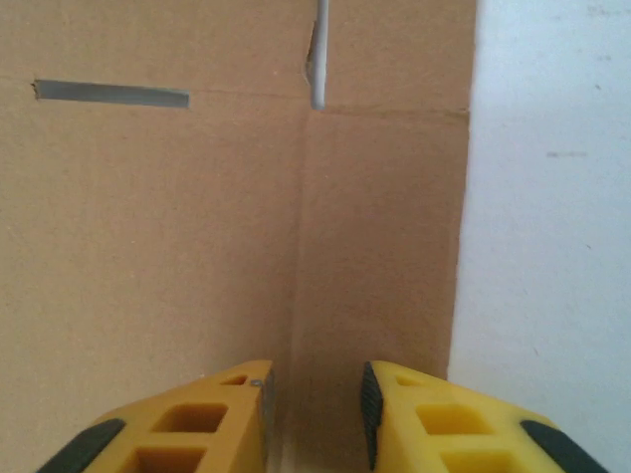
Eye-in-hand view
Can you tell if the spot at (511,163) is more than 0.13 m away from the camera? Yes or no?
no
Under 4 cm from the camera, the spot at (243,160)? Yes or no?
no
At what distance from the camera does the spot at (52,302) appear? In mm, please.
about 106 mm
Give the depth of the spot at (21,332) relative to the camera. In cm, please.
about 10.8 cm
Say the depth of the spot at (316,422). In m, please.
about 0.095 m
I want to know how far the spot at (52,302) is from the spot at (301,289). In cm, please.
about 6.9 cm
